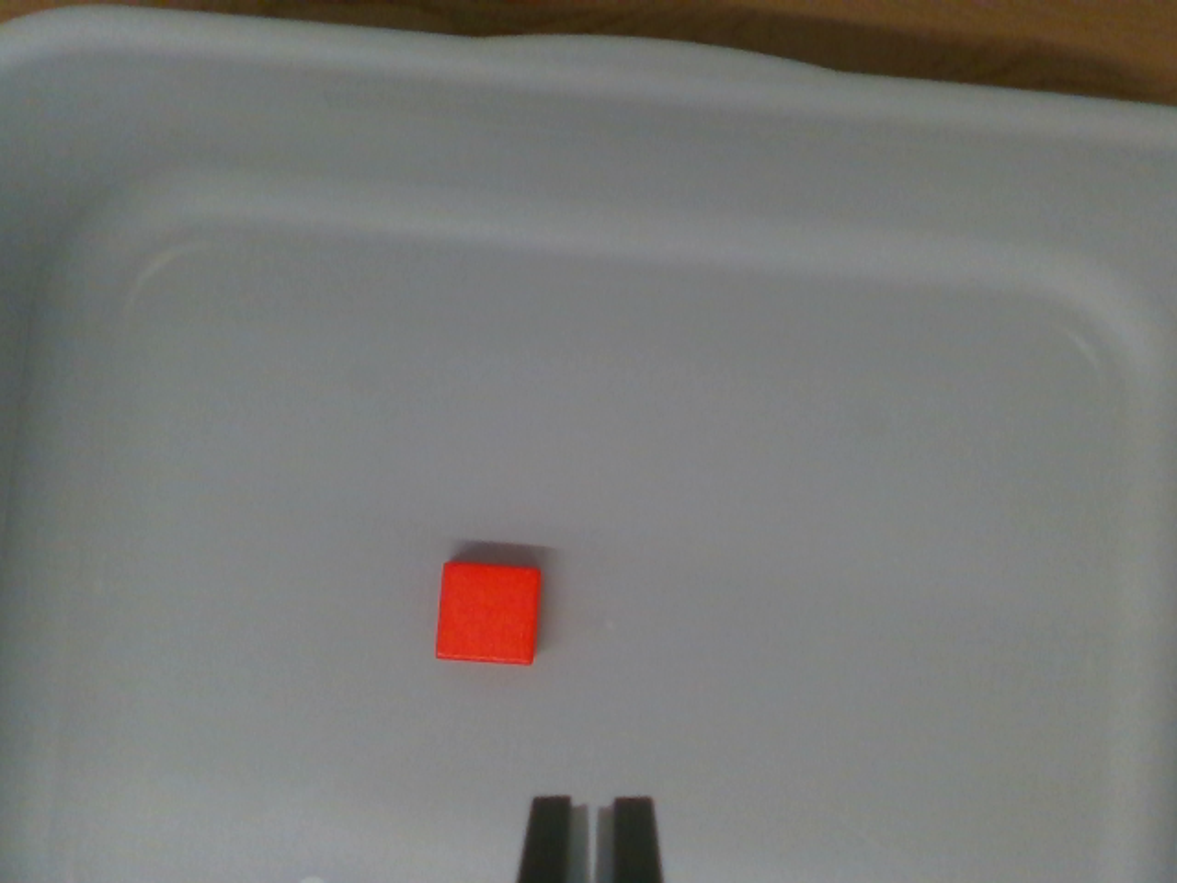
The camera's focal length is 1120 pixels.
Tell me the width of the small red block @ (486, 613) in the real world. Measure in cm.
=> 4.6 cm
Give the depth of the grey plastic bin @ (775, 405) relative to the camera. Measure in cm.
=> 54.2 cm
